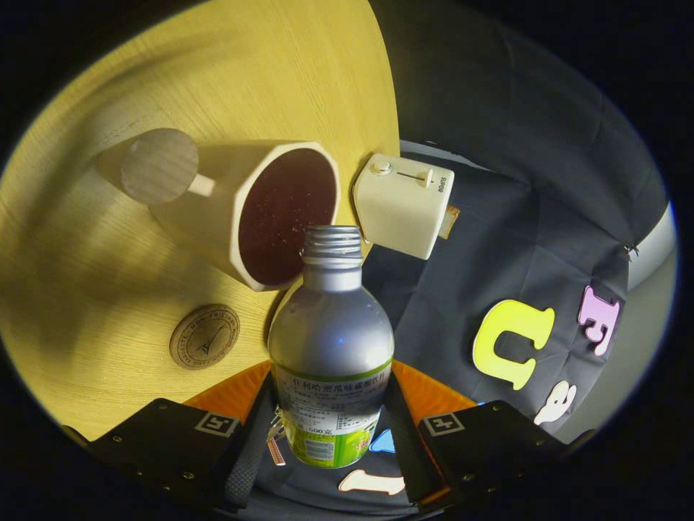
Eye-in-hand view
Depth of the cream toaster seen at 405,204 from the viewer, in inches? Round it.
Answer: roughly 14 in
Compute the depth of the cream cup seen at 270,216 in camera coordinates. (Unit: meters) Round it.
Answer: roughly 0.15 m
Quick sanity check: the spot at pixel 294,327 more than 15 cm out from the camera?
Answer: no
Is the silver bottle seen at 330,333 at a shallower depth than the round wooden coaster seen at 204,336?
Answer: yes
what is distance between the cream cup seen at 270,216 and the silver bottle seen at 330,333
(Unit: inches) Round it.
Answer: roughly 4 in
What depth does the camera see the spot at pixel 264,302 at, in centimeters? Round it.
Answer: roughly 26 cm
